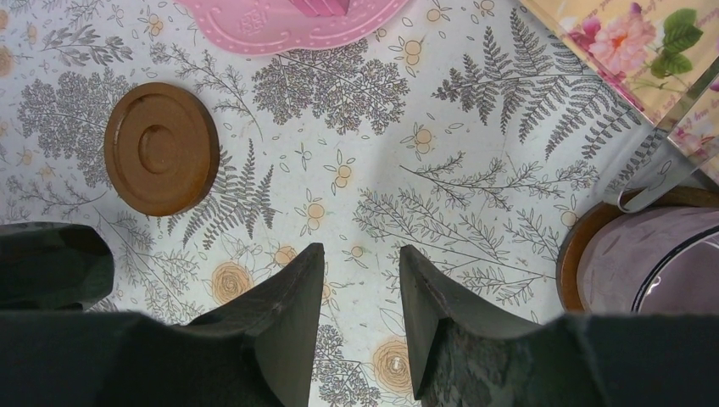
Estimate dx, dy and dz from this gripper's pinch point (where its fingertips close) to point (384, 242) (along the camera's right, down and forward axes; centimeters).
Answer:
(1.6, 0.7, 11.2)

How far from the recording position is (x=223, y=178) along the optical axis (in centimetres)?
29.4

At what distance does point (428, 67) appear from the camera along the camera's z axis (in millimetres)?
244

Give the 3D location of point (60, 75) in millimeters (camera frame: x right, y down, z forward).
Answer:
(-280, -122, 336)

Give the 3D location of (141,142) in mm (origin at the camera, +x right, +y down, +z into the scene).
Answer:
(-187, -56, 307)

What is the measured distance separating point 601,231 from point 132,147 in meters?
0.35

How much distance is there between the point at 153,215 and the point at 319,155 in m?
0.15

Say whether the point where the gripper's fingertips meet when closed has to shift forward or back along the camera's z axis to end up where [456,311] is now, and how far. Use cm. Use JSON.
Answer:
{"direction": "back", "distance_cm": 6.9}

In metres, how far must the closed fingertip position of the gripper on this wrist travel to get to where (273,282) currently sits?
0.05

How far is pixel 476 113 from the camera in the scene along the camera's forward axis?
238mm

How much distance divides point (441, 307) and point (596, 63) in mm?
198

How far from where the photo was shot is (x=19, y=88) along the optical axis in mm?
352

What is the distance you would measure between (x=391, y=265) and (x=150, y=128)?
228 millimetres

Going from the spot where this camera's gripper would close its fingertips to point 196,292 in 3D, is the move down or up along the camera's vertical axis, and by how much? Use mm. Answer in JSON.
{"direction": "down", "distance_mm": 53}

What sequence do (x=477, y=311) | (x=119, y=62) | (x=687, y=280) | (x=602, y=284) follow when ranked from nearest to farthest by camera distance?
(x=477, y=311)
(x=602, y=284)
(x=687, y=280)
(x=119, y=62)

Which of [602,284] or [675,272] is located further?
[675,272]

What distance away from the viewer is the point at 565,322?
0.03 meters

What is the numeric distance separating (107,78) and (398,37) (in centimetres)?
26.0

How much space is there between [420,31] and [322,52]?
0.233 ft

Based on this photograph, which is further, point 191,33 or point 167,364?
point 191,33

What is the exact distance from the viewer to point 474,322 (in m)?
0.07

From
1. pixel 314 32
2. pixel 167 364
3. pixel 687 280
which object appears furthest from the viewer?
pixel 314 32

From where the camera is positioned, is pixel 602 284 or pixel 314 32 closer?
pixel 602 284

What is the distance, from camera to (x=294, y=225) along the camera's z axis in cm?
28.0

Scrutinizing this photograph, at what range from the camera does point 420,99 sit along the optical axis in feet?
0.81

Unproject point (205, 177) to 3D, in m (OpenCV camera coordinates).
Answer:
(-0.124, -0.024, 0.288)

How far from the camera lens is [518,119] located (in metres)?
0.23
